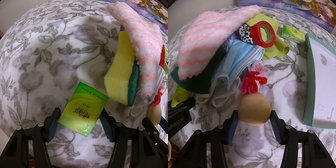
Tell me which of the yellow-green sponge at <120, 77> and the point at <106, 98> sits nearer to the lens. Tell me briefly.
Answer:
The yellow-green sponge at <120, 77> is the nearer one.
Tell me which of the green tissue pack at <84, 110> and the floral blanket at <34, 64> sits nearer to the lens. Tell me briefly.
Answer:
The green tissue pack is the nearer one.
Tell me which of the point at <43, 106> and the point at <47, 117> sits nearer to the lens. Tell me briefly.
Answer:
The point at <47, 117> is the nearer one.
